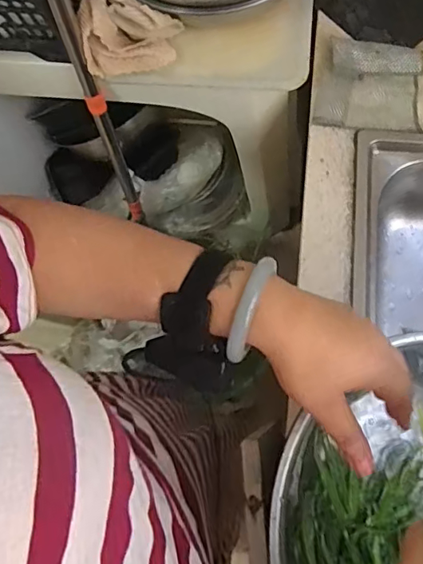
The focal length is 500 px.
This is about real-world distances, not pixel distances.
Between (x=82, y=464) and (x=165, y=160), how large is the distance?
732 millimetres

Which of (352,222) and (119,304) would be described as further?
(352,222)

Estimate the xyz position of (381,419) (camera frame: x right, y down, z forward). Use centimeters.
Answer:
(17.4, 13.0, 53.5)

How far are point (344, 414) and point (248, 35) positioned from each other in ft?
1.51

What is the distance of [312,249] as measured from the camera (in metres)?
0.61

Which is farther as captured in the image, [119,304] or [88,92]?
[88,92]

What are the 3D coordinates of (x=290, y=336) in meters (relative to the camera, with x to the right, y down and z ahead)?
(0.056, 0.033, 0.360)

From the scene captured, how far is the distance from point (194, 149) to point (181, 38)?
0.45 metres

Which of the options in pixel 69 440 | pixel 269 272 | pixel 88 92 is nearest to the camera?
pixel 69 440

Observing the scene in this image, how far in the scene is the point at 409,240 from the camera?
766 mm

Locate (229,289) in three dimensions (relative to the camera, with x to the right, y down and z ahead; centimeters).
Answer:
(1.4, 0.1, 35.8)

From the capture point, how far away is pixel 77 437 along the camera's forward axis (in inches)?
12.98

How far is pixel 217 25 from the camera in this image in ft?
1.96

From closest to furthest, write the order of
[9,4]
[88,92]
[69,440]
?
[69,440] → [9,4] → [88,92]

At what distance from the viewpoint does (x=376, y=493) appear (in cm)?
52.1

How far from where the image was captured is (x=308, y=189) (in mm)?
622

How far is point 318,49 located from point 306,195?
0.21 m

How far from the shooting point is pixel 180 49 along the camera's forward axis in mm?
603

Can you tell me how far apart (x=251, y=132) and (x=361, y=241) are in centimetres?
24.8

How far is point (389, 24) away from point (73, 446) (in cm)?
71.7

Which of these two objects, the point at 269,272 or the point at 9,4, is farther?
the point at 9,4

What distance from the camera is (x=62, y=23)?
53.2 centimetres

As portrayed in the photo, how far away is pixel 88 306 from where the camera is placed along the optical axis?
397mm
